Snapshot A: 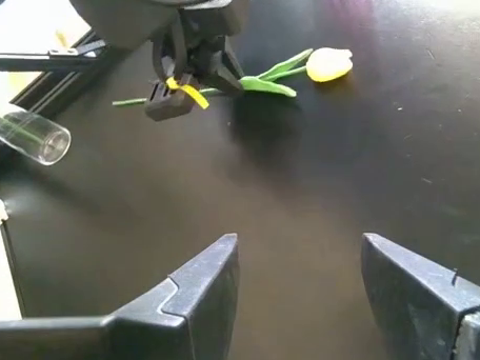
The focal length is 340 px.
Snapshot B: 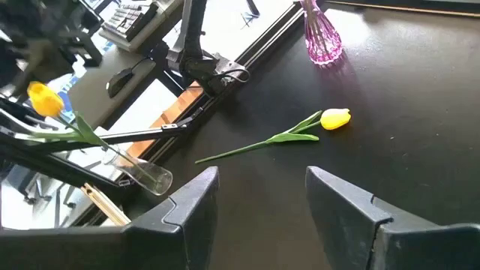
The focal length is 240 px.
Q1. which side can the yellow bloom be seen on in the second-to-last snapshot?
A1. Right.

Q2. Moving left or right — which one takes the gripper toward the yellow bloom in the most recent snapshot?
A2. Left.

